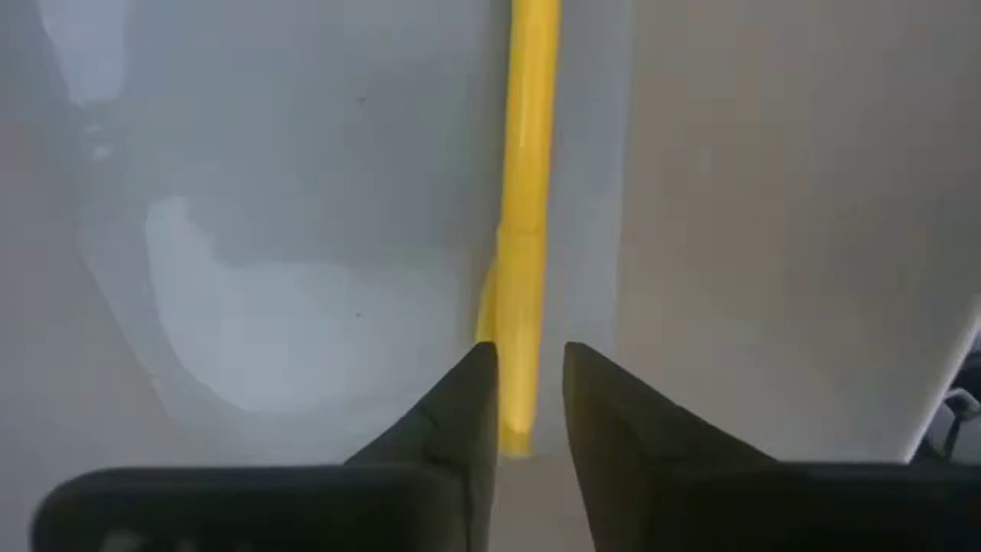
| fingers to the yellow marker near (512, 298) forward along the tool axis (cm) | 1.3 |
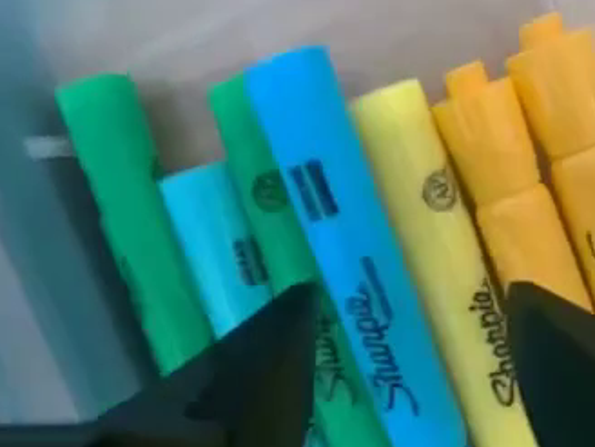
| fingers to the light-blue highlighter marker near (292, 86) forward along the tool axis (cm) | 1.7 |
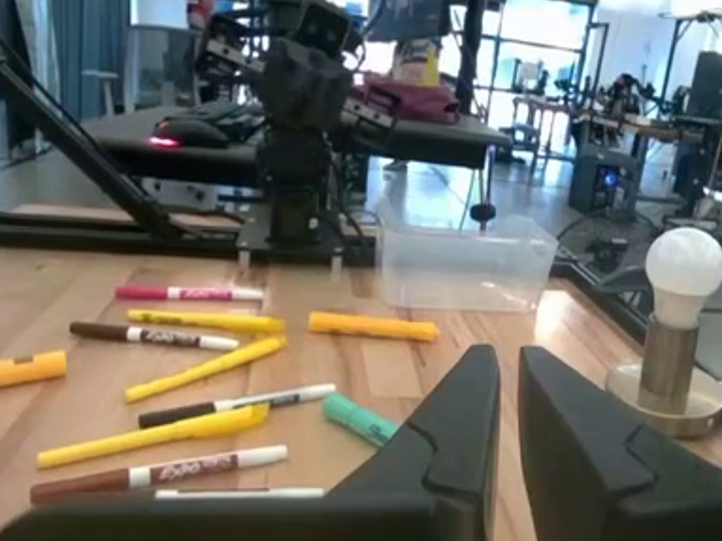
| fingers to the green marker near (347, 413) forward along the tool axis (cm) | 26.8 |
